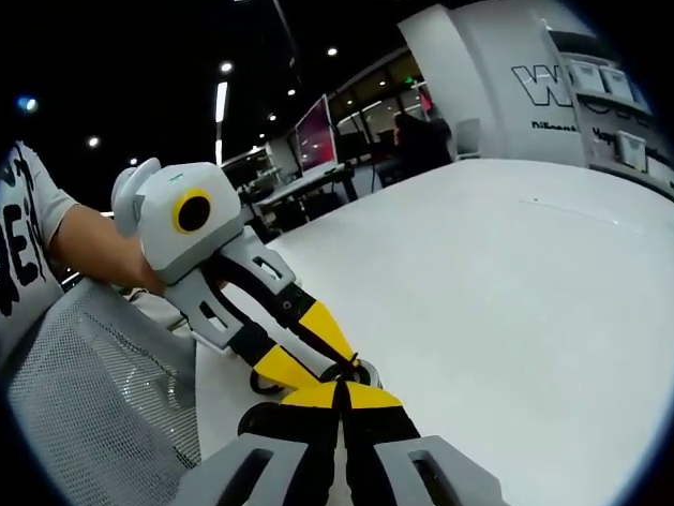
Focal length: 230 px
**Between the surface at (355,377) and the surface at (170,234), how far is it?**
approx. 0.141 m

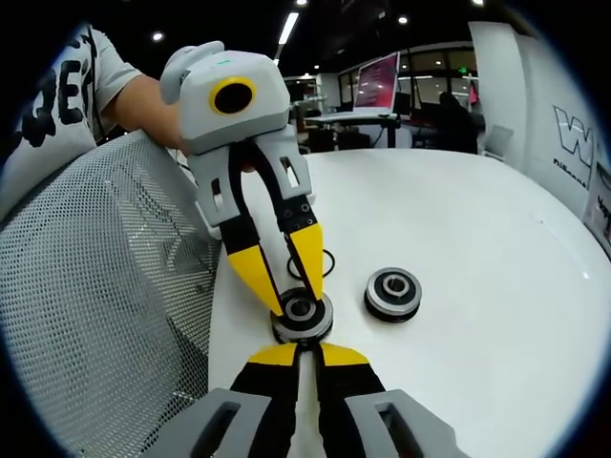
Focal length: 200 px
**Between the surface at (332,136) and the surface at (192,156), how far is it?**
approx. 2.734 m

